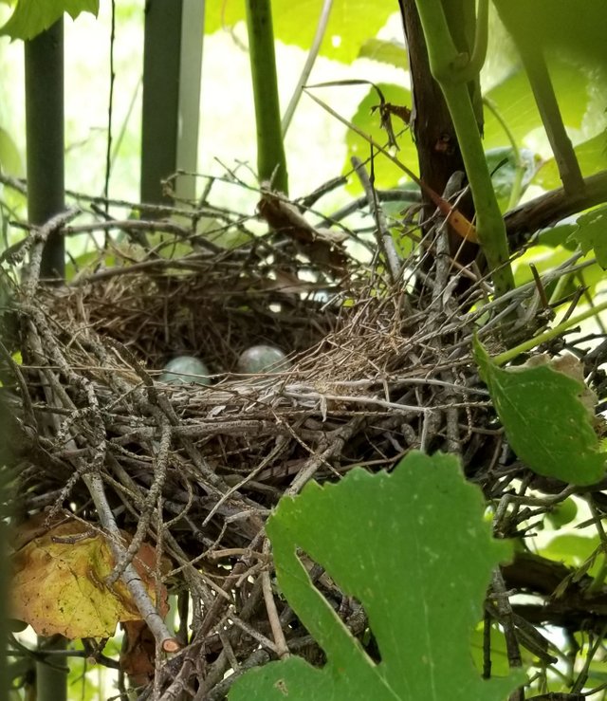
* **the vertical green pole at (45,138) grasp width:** 1.9 centimetres.
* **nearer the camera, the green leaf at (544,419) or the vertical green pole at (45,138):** The green leaf.
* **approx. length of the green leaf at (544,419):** 6.4 centimetres.
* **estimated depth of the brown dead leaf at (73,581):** 40.1 centimetres.
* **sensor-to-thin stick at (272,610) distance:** 35.5 centimetres.
